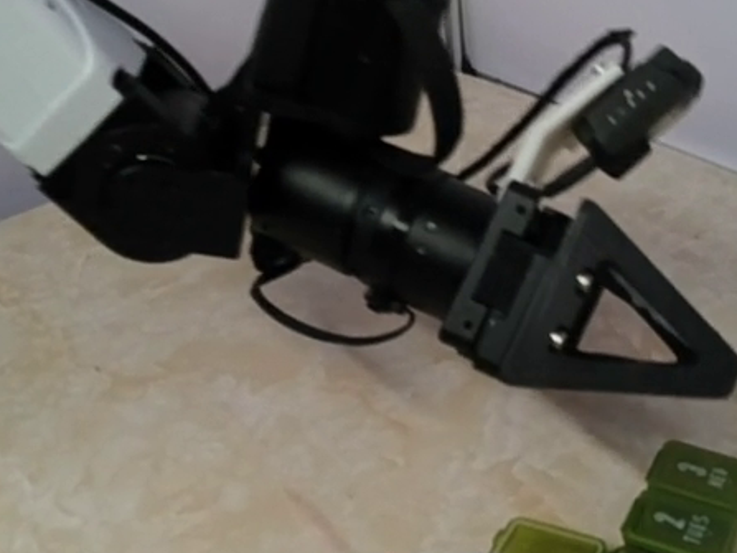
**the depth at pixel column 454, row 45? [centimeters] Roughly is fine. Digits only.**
88

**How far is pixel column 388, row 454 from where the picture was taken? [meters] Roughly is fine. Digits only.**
0.38

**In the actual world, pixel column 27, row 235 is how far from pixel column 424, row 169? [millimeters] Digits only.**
411

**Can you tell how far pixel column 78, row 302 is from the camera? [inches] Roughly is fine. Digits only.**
21

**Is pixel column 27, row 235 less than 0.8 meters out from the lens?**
Yes.

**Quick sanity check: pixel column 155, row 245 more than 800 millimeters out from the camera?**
No.

